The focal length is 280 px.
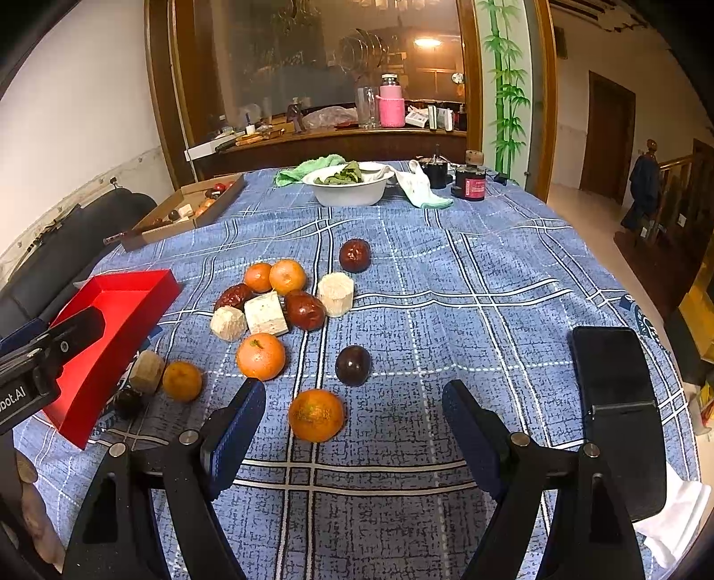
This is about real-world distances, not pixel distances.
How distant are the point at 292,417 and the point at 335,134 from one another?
0.889 meters

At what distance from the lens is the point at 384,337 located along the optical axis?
21.8 centimetres

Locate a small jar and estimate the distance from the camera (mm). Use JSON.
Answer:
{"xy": [469, 181], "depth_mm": 415}

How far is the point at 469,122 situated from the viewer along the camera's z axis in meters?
0.641

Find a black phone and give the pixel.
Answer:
(615, 401)

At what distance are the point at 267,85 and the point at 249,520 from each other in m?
1.365

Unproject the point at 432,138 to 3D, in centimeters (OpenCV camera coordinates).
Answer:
(24.7, -52.5, 71.0)

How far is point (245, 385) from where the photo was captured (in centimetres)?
9.7

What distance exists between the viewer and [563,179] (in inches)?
104.23

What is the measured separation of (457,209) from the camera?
1.302ft

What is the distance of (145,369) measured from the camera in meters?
0.180

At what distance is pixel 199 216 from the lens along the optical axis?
1.353 feet

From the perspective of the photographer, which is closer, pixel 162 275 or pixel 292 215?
pixel 162 275

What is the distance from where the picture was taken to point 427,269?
283 mm

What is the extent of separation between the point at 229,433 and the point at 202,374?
0.512 ft

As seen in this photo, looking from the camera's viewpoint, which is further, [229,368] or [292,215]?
[292,215]

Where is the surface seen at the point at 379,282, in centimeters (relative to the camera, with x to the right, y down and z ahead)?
(2.6, -2.6, 27.5)

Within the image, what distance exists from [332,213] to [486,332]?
0.280m

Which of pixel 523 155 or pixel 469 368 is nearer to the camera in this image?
pixel 469 368
